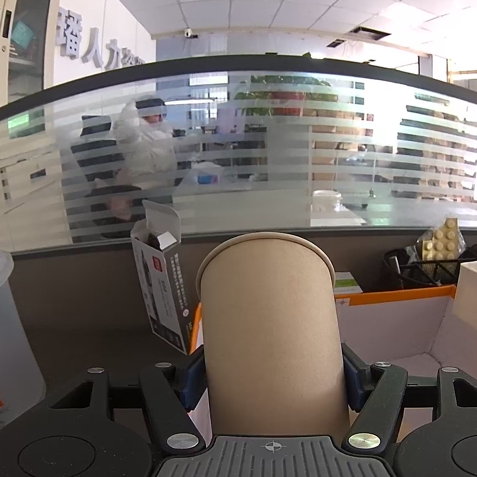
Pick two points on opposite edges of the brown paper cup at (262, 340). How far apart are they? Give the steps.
True span ≈ 5.2 cm
Edge pixels: (204, 346), (338, 333)
Apparent span = √((338 − 204)² + (346 − 333)²) = 135 px
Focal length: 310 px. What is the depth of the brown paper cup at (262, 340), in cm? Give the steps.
Depth = focal length × true span / apparent span = 310 × 5.2 / 135 = 11.9 cm
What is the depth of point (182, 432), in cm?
6.4
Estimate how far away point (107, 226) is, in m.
0.352
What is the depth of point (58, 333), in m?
0.384
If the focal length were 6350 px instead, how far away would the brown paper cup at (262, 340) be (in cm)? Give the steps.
Depth = focal length × true span / apparent span = 6350 × 5.2 / 135 = 244.6 cm
